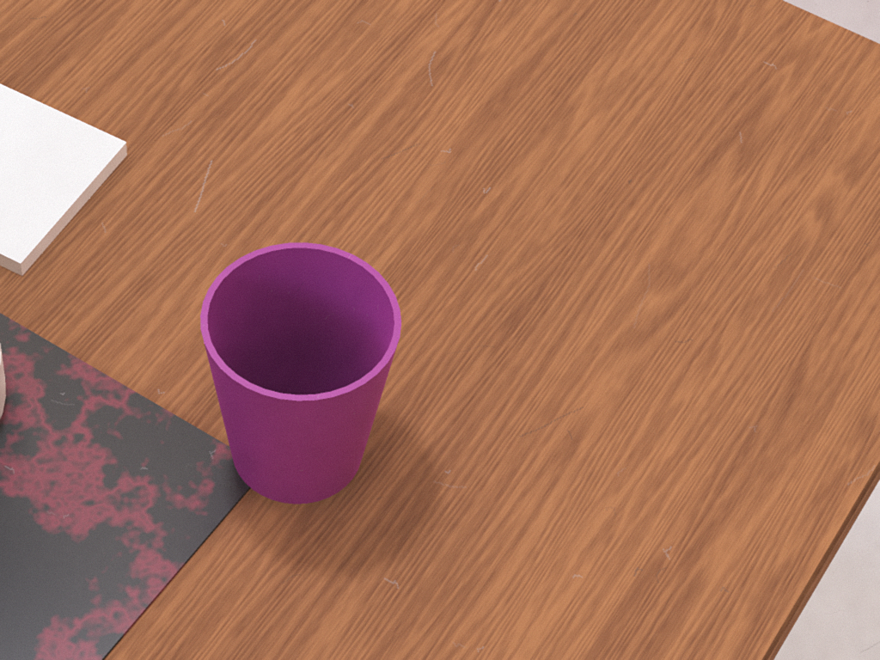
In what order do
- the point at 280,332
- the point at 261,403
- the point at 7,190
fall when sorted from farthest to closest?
the point at 7,190 → the point at 280,332 → the point at 261,403

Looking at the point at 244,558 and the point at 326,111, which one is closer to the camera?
the point at 244,558

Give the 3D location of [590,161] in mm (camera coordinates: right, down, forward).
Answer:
(78, -86, 1188)

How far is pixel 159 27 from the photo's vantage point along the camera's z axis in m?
1.226

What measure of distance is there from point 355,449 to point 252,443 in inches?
1.88

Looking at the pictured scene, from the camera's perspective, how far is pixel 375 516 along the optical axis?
1046 millimetres

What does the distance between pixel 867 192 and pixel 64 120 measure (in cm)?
41.2

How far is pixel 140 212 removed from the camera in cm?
114.7

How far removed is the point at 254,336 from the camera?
103.8cm

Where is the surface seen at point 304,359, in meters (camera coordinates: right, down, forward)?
(-0.062, 0.014, 1.059)

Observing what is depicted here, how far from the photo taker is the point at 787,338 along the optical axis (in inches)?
44.30

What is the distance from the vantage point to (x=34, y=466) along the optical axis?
104.8 centimetres

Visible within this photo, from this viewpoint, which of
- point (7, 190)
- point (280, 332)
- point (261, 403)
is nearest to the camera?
point (261, 403)

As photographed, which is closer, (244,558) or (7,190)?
(244,558)

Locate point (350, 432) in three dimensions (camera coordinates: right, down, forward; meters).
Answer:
(-0.039, 0.045, 1.001)

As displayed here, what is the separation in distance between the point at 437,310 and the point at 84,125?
0.207 meters

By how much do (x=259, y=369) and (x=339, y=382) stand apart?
0.037 metres

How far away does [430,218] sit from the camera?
1157mm

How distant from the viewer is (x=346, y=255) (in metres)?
1.010

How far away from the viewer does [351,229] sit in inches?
45.24

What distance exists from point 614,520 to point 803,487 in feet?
0.301

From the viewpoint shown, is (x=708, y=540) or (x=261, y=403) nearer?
(x=261, y=403)

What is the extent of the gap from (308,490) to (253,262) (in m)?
0.107
